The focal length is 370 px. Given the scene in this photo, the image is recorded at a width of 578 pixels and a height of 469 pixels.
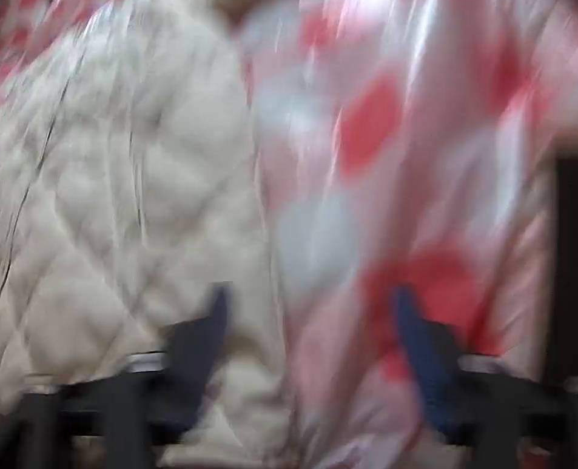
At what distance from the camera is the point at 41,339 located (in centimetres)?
24.0

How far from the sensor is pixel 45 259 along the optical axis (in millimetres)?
273

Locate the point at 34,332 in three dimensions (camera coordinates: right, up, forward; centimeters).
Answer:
(-20.4, -8.4, 24.3)

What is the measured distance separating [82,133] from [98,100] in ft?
0.142

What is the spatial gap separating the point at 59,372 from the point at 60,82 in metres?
0.385

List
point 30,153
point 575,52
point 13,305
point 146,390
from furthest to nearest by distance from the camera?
point 30,153 → point 13,305 → point 575,52 → point 146,390

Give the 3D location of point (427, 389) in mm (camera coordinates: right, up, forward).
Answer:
(32, -38, 79)

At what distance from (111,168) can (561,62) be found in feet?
1.237

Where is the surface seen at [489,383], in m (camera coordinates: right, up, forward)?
(0.044, -0.035, 0.071)

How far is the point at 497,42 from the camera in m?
0.229

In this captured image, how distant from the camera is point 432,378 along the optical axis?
0.262 ft

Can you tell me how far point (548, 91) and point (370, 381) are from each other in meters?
0.236

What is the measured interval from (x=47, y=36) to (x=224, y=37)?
52.7cm

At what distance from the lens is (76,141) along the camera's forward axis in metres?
0.329

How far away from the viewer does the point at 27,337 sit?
0.241m

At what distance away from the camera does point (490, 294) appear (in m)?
0.196

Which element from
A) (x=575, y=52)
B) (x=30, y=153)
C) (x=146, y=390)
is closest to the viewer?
(x=146, y=390)

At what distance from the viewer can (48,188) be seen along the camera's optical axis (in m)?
0.313

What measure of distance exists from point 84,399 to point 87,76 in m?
0.432

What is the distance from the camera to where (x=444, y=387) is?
7.5cm

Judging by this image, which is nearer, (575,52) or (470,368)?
(470,368)

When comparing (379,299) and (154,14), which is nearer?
(379,299)
